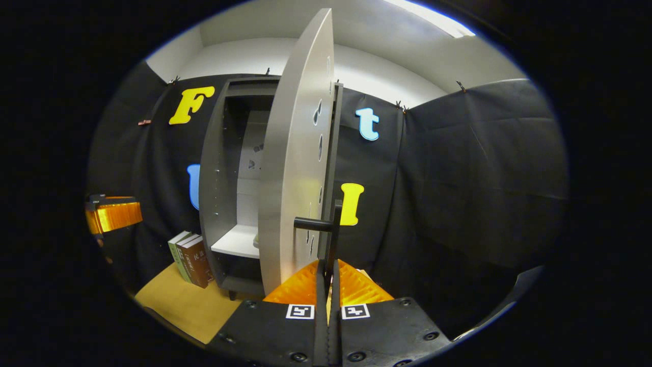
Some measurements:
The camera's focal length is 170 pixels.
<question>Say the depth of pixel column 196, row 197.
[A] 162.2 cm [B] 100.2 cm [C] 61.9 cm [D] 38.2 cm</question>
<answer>[C]</answer>
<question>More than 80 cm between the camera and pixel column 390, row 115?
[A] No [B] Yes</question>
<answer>[B]</answer>
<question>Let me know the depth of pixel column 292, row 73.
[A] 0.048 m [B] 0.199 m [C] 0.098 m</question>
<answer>[C]</answer>
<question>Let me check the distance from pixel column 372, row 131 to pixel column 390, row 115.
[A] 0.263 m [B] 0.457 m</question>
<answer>[A]</answer>
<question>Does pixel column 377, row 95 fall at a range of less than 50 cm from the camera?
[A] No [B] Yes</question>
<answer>[A]</answer>
